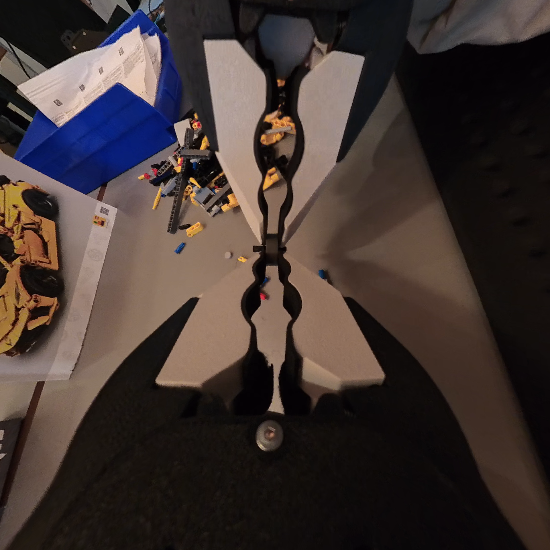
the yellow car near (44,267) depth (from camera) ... 30 centimetres
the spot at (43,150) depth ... 37 centimetres
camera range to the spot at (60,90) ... 44 centimetres
